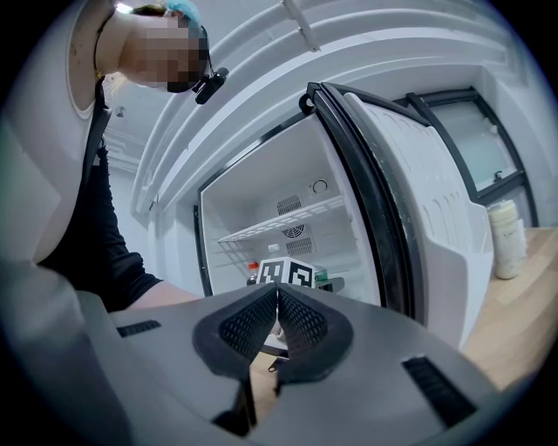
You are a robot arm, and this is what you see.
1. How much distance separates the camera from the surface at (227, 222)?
about 0.414 m
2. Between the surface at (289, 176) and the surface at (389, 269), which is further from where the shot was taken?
the surface at (289, 176)
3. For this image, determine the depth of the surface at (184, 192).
about 1.330 m
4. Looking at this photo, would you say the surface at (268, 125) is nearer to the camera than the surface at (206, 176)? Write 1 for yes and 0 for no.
1
